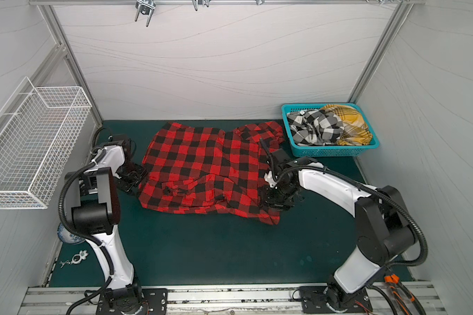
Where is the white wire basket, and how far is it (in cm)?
(20, 157), 70.1 cm
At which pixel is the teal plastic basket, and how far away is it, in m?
(304, 150), 1.056 m
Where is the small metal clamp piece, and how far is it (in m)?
(76, 259), 0.818 m
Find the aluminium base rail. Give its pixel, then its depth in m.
(40, 304), 0.760 m
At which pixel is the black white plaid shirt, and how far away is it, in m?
(307, 127), 1.126 m
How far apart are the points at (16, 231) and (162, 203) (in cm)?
43.4
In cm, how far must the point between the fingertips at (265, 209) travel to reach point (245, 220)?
8.2
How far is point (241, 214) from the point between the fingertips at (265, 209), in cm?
9.3
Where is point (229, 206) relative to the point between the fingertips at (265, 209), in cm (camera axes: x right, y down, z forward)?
-12.6, -0.3, 2.4
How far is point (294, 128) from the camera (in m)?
1.121
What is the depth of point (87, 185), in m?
0.569
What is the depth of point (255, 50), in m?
0.988
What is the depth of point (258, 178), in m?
1.042
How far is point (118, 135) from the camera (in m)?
0.849
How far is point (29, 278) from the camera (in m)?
0.784
